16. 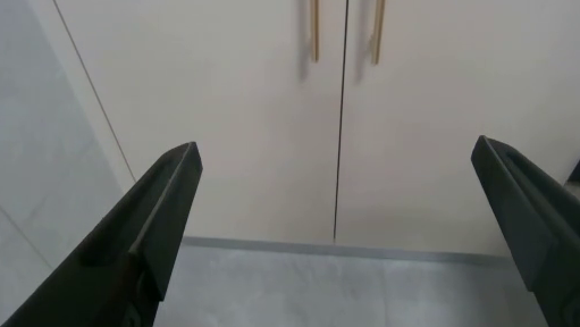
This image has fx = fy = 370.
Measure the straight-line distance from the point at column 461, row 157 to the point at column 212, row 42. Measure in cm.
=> 43cm or so.
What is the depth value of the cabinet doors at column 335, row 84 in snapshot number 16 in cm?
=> Close to 54cm.
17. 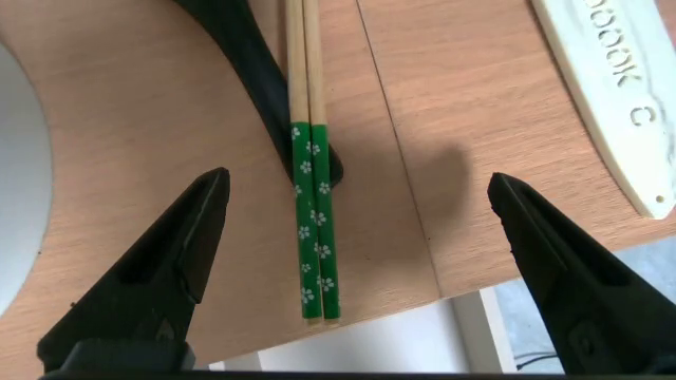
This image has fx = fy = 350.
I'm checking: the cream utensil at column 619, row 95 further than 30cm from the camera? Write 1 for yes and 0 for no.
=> 0
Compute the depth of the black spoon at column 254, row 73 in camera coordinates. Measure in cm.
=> Maybe 17cm.
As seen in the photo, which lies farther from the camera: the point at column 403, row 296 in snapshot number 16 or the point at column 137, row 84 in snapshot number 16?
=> I think the point at column 403, row 296 in snapshot number 16.
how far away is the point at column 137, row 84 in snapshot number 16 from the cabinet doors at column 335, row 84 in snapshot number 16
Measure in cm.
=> 31cm or so.
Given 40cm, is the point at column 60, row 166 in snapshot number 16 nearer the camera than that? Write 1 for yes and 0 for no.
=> 0
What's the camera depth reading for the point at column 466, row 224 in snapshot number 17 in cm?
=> Roughly 17cm from the viewpoint.
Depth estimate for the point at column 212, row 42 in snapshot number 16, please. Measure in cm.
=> The depth is 52cm.
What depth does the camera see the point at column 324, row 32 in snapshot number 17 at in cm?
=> I'd estimate 18cm.
